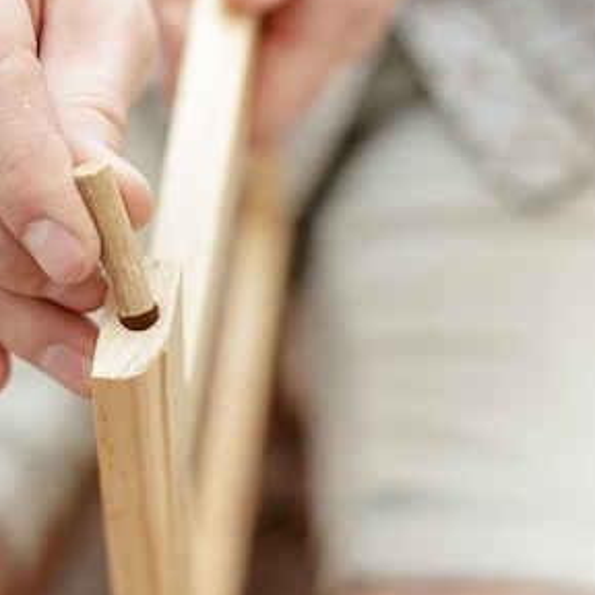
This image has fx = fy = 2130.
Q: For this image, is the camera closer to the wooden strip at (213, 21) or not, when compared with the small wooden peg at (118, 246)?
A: no
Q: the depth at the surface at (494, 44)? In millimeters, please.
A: 636 millimetres
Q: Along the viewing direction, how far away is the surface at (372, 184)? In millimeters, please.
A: 649 millimetres
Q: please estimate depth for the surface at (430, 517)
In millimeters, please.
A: 565 millimetres
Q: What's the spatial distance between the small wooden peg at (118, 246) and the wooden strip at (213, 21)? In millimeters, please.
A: 146 millimetres
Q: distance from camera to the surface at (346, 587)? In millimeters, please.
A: 576 millimetres
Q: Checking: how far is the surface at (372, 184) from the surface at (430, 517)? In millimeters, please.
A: 122 millimetres
